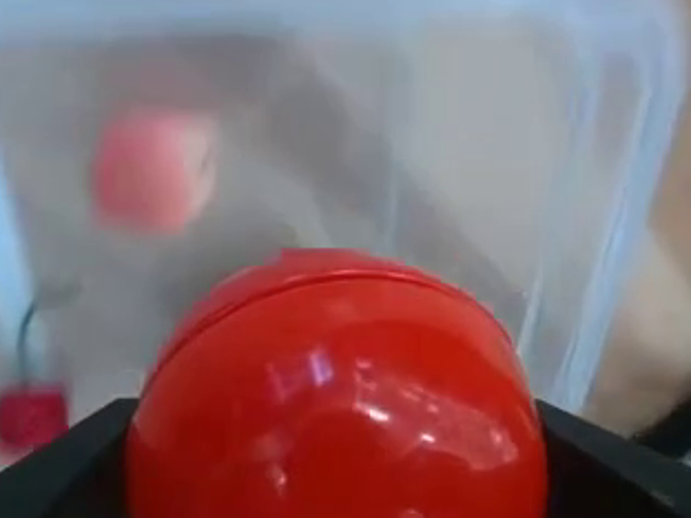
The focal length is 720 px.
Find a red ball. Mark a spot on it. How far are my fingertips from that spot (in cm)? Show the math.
Where the fingertips would meet: at (350, 434), depth ≈ 10.9 cm
Red ball: at (333, 454), depth ≈ 7.9 cm
Ahead = object depth − fingertip depth = 7.9 − 10.9 = -3.0 cm
Right of the fingertips ≈ -0.5 cm
Down from the fingertips ≈ -0.3 cm
Straight-line distance = √(ahead² + right² + down²) = √((-3.0)² + (-0.5)² + (-0.3)²) = 3.1 cm
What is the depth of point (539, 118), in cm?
20.4
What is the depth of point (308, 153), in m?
0.196
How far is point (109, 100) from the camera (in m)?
0.178
